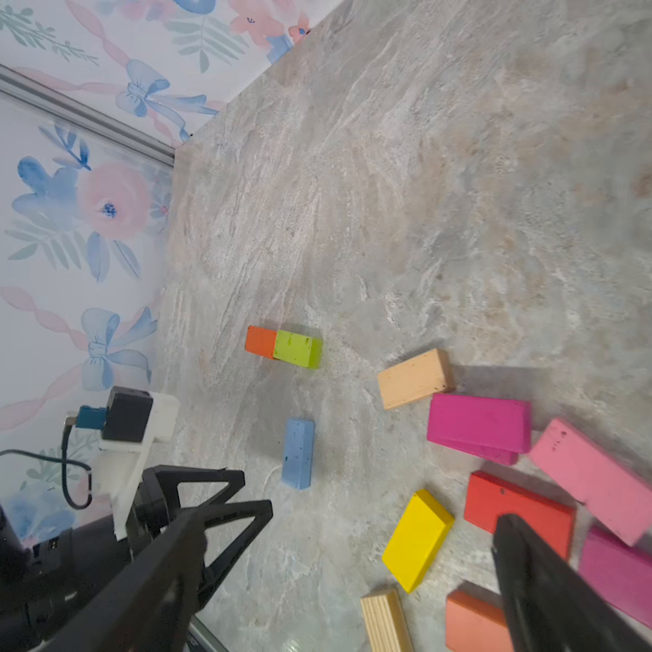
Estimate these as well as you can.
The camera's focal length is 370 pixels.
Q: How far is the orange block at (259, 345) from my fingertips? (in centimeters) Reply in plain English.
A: Measured from the fingertips, the orange block at (259, 345) is 35.1 cm away.
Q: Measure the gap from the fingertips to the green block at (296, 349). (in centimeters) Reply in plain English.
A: The green block at (296, 349) sits 29.5 cm from the gripper's fingertips.
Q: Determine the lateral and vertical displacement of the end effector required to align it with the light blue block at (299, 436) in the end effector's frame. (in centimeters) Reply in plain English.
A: In the gripper's own frame, pointing the fingers straight at the light blue block at (299, 436) calls for a shift of 5.8 cm to the left and 16.5 cm down.
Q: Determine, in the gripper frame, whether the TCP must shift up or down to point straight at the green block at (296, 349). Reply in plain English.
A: In gripper coordinates, pointing straight at the green block at (296, 349) requires the gripper to move down.
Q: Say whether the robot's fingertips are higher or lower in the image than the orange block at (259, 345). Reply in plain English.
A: The robot's fingertips are lower in the image.
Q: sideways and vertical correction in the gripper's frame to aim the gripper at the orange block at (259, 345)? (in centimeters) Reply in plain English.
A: In the gripper's frame, pointing the fingers straight at the orange block at (259, 345) calls for a shift of 11.4 cm to the left and 12.1 cm down.
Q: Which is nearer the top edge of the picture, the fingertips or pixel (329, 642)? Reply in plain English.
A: The fingertips are nearer the top of the picture than pixel (329, 642).
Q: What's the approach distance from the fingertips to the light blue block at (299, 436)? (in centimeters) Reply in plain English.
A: Counting only the direction the gripper points, the light blue block at (299, 436) is ahead of the jaw tips by 21.7 cm.
